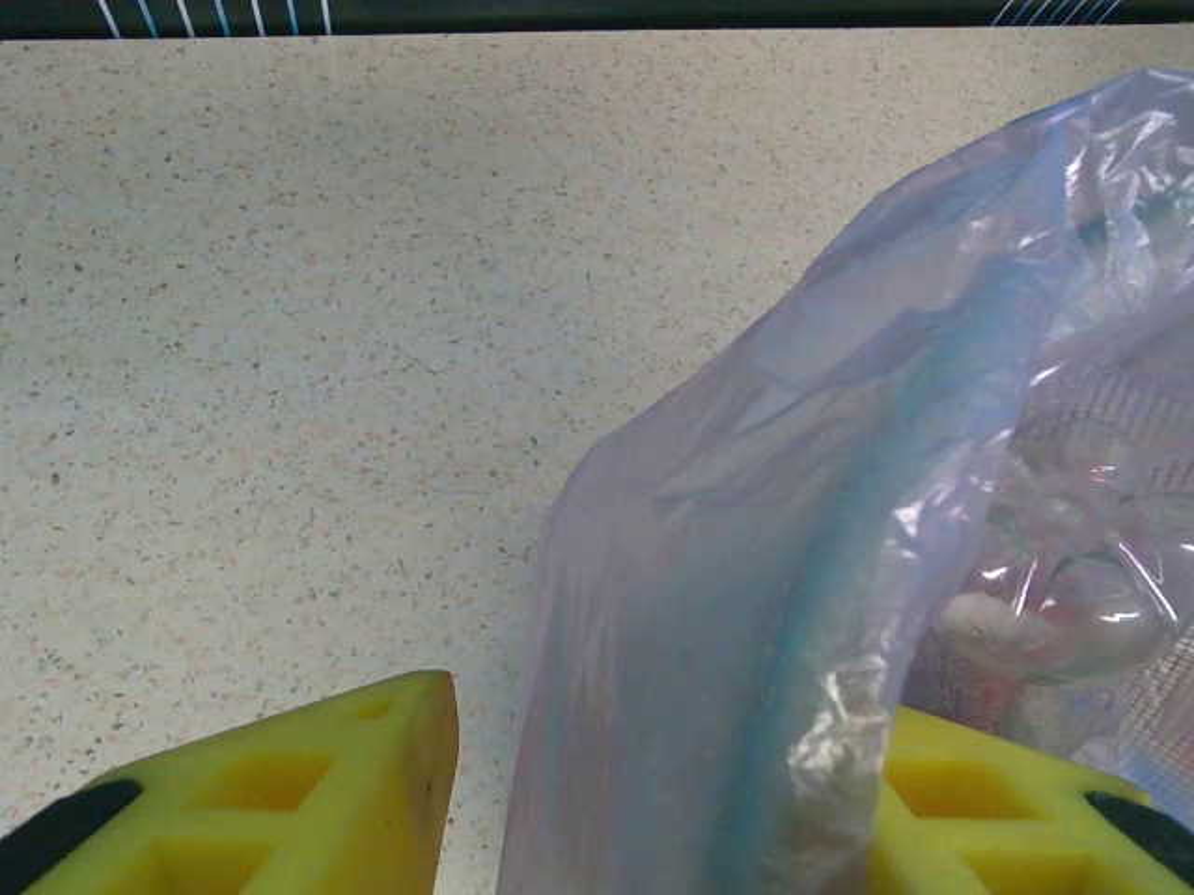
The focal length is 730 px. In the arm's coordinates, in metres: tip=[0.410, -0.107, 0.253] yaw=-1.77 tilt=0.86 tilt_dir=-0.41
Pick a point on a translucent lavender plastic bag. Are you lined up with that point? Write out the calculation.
Translucent lavender plastic bag: at (980, 256)
Where the gripper would land if lowered vertically: (606, 713)
Gap right in the image ~ 0.031 m
Gap up in the image ~ 0.045 m
Image right, in the arm's axes = (cos(yaw), sin(yaw)) = (cos(-1.77), sin(-1.77)) = (-0.198, -0.980)
Image up, in the arm's axes = (-sin(yaw), cos(yaw)) = (0.980, -0.198)
Move = gap right * image right + gap up * image up = 0.031 * (-0.198, -0.980) + 0.045 * (0.980, -0.198) = (0.038, -0.039) m
Goal = tip + move = (0.410, -0.107) + (0.038, -0.039) = (0.448, -0.146) m
Distance to move = sqrt(0.038**2 + (-0.039)**2) = 0.054 m
Lined up (within 0.02 m)? 0.054 >= 0.02, so no
